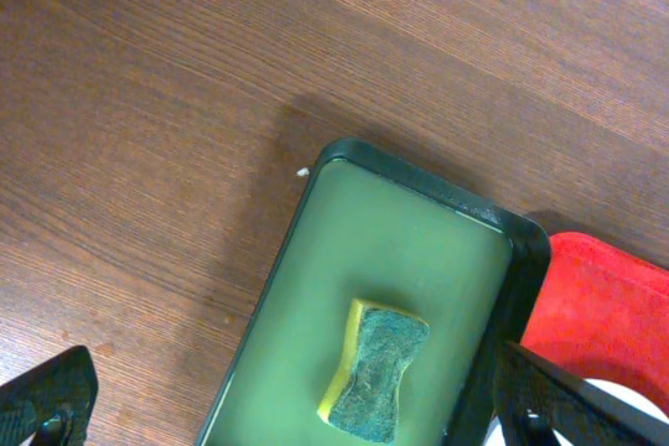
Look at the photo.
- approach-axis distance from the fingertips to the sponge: 156 mm.
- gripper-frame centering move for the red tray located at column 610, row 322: Right by 265 mm / down by 152 mm.
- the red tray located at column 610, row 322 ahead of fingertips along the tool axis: 196 mm.
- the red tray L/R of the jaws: Right.
